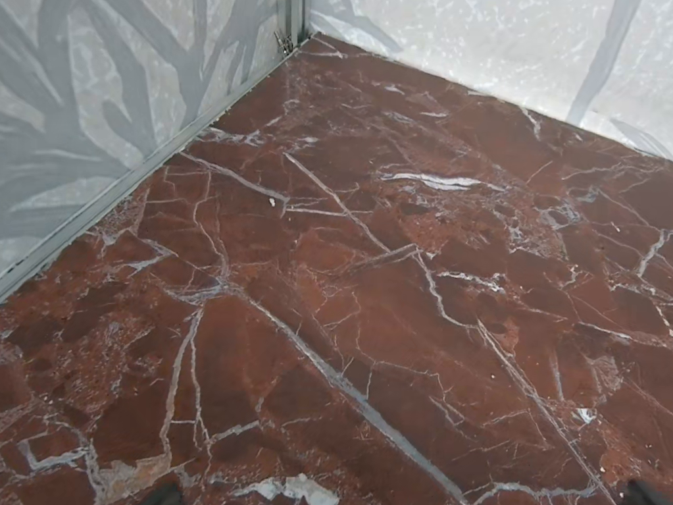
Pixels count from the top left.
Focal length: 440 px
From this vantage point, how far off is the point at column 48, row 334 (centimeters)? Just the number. 29.7
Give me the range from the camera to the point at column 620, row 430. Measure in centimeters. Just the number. 27.1
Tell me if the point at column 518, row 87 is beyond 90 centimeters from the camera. No
